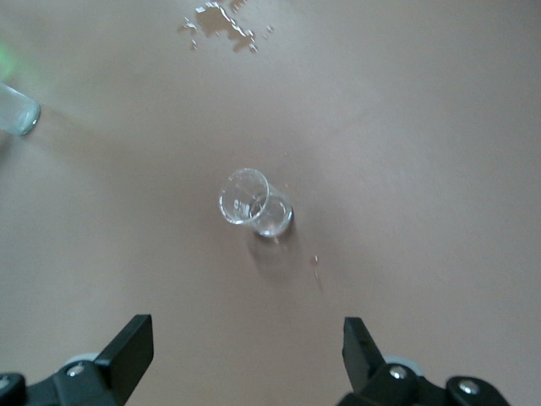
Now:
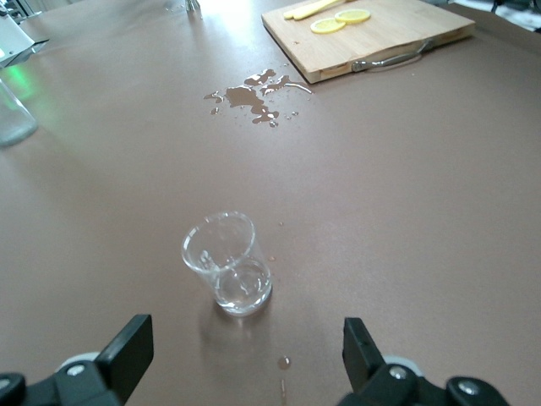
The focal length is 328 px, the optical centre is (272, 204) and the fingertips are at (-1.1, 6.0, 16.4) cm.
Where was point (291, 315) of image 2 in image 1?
[313, 228]
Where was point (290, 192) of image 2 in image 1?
[287, 121]
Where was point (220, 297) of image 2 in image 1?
[258, 229]
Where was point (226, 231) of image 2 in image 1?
[245, 182]
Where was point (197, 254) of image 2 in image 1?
[231, 206]
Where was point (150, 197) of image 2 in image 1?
[171, 154]
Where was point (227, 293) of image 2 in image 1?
[262, 224]
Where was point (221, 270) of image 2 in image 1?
[255, 217]
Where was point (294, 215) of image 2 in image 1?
[295, 143]
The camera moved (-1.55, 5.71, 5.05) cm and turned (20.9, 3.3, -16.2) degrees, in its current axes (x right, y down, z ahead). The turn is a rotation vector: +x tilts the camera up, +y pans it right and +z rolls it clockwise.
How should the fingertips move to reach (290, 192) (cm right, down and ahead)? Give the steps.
Same point in image 1: (287, 121)
Lens distortion: small
Without the rotation = (287, 121) rotated by (-20.9, -3.3, 16.2) degrees = (273, 246)
Parallax in y = 246 − 192 = 54 px
Pixels from centre = 246 − 204 = 42 px
Depth = (focal length × move down − pixels from centre × move ahead) ÷ parallax = (328 × 5.71 − 42 × 5.05) ÷ 54 = (1872.88 − 212.1) ÷ 54 = 1660.78 ÷ 54 = 30.8 cm
Right of the camera = (x − centre x) × depth ÷ focal length = (290 − 272) × 30.8 ÷ 328 = 1.7 cm
Down from the camera = (y − centre y) × depth ÷ focal length = (192 − 204) × 30.8 ÷ 328 = -1.1 cm
From the fingertips = (right, down, depth) − fingertips = (1.7, -1.1, 30.8) − (-1.1, 6.0, 16.4) = (2.8, -7.1, 14.4) cm
Between the fingers? no
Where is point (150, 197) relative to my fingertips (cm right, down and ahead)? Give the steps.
Same point in image 1: (171, 154)
Lens distortion: small
Without the rotation = (171, 154) rotated by (-20.9, -3.3, 16.2) degrees = (152, 244)
Parallax in y = 244 − 197 = 47 px
Pixels from centre = 244 − 204 = 40 px
Depth = (focal length × move down − pixels from centre × move ahead) ÷ parallax = (328 × 5.71 − 40 × 5.05) ÷ 47 = (1872.88 − 202) ÷ 47 = 1670.88 ÷ 47 = 35.6 cm
Right of the camera = (x − centre x) × depth ÷ focal length = (150 − 272) × 35.6 ÷ 328 = -13.2 cm
Down from the camera = (y − centre y) × depth ÷ focal length = (197 − 204) × 35.6 ÷ 328 = -0.8 cm
From the fingertips = (right, down, depth) − fingertips = (-13.2, -0.8, 35.6) − (-1.1, 6.0, 16.4) = (-12.1, -6.8, 19.2) cm
Between the fingers? no
